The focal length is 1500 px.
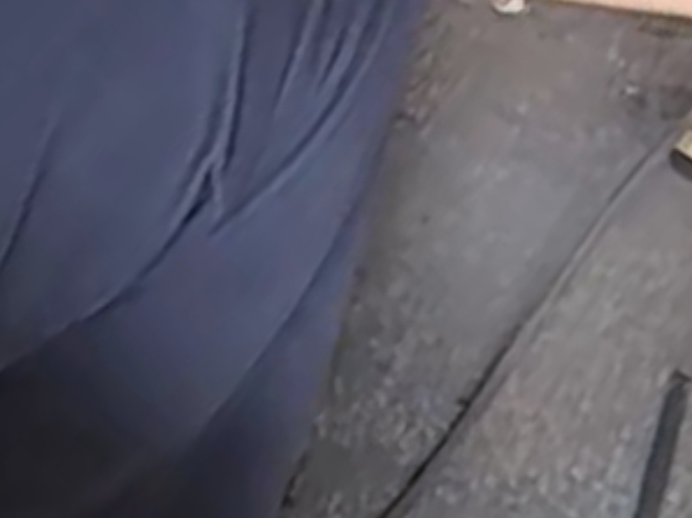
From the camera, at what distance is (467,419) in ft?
2.760

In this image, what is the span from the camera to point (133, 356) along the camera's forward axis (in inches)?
17.67

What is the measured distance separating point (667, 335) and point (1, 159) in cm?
60.1

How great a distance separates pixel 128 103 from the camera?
378 mm

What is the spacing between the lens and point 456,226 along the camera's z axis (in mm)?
963

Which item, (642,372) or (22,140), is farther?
(642,372)

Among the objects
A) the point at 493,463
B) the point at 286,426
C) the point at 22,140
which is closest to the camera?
the point at 22,140

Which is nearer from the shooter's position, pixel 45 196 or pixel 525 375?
pixel 45 196

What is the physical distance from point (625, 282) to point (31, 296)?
0.600 meters

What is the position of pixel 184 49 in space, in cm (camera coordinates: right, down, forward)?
(-4.0, -5.2, 37.3)

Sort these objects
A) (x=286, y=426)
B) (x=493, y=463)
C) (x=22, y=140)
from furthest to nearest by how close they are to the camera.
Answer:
1. (x=493, y=463)
2. (x=286, y=426)
3. (x=22, y=140)

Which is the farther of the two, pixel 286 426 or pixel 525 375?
pixel 525 375

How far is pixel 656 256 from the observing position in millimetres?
963

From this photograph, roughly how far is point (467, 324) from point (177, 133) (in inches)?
21.04

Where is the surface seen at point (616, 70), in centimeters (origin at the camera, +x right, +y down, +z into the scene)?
(20.6, -14.3, 114.8)

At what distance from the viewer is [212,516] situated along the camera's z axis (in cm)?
52.8

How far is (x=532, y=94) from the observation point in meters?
1.109

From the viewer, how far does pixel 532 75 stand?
113.5cm

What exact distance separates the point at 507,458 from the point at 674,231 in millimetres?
246

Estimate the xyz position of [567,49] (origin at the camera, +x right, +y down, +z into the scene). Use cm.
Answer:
(17.3, -16.3, 118.0)

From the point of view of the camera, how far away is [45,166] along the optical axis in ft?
1.263

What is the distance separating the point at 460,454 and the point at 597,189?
276 mm
